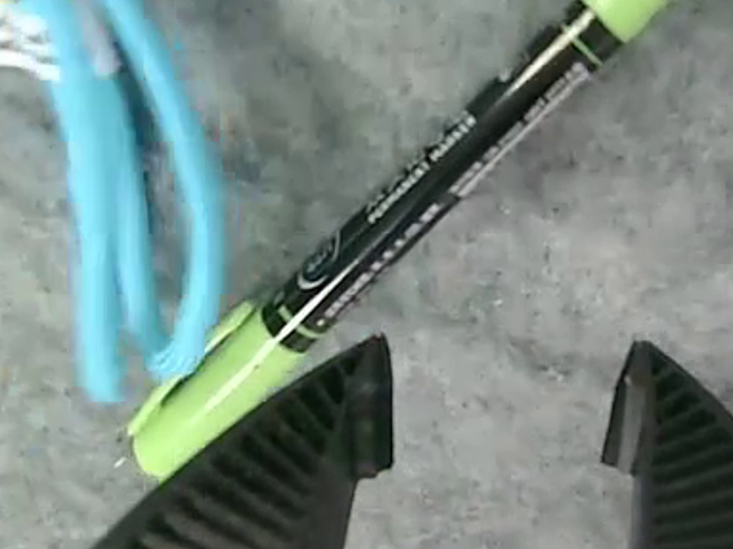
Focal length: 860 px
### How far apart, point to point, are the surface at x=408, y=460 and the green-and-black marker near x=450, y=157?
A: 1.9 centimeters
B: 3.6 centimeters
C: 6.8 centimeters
C

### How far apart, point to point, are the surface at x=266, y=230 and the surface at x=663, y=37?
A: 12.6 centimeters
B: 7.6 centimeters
B

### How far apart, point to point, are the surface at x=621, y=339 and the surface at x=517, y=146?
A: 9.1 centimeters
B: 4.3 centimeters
B

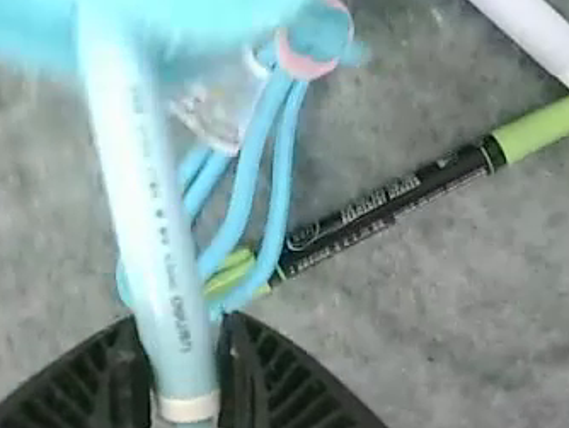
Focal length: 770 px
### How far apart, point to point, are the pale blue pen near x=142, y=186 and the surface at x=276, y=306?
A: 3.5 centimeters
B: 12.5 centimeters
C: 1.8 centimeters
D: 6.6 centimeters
B

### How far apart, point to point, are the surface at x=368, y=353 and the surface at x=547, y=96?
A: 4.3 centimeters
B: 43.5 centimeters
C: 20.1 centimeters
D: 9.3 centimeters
D

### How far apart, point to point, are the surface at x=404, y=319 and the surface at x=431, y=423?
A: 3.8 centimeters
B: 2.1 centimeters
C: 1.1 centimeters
A

